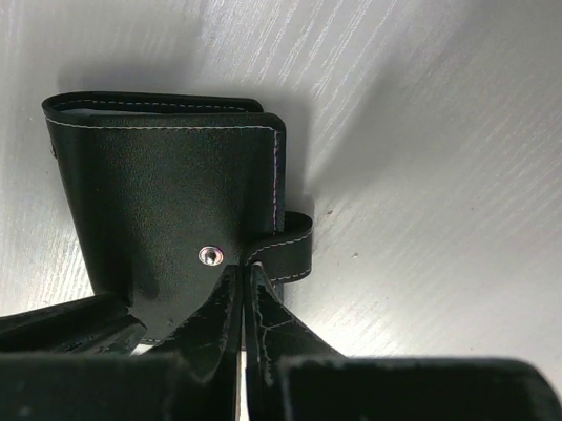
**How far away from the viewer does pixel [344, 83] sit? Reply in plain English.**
Pixel [344, 83] sits about 14.0 cm away.

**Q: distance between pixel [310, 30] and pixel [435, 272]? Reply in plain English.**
My estimate is 9.8 cm.

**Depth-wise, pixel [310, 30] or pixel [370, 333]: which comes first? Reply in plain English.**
Pixel [310, 30] is the nearer one.

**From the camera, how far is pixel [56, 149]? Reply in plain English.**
About 14.9 cm from the camera.

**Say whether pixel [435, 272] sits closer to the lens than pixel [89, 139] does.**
nope

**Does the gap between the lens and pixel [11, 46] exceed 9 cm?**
yep

